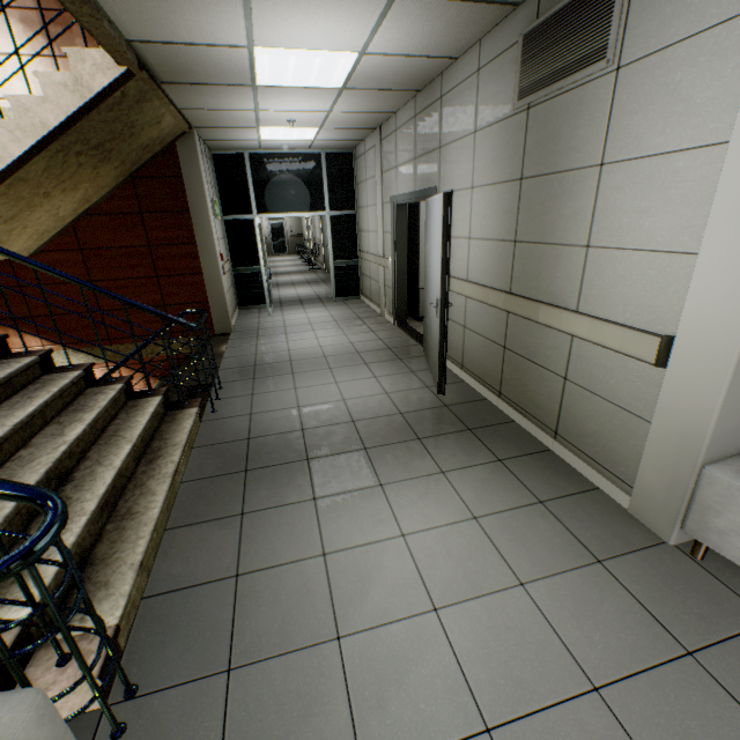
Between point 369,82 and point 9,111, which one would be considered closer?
point 369,82

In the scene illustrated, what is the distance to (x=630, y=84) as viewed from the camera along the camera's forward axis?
207 centimetres

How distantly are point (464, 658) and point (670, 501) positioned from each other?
150 cm

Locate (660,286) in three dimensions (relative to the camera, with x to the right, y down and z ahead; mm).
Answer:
(1619, -467, 2061)

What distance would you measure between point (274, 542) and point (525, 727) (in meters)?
1.52

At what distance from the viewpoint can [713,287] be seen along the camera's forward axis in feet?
5.86

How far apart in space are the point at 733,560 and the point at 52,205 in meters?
7.19

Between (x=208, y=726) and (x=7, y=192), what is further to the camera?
(x=7, y=192)

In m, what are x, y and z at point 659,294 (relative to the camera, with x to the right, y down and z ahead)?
(1.62, -0.42, 2.07)

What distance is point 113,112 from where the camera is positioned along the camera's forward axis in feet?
12.4

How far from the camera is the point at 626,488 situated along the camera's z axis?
2461mm

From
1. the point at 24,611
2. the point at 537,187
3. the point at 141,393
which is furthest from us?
the point at 141,393

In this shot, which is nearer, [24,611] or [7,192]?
[24,611]

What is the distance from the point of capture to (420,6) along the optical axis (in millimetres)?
2729

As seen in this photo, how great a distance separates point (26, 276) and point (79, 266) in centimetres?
78

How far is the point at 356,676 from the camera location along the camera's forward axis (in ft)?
5.32

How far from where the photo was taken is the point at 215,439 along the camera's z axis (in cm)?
347

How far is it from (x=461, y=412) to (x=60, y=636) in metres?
3.22

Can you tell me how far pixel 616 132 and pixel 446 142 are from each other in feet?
7.73

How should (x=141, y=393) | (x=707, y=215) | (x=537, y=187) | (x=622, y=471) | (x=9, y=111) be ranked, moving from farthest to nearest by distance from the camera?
1. (x=9, y=111)
2. (x=141, y=393)
3. (x=537, y=187)
4. (x=622, y=471)
5. (x=707, y=215)

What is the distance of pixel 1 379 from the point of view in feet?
9.03

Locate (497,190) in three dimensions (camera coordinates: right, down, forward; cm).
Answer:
(117, -164, 338)

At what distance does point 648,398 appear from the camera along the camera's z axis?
2225mm
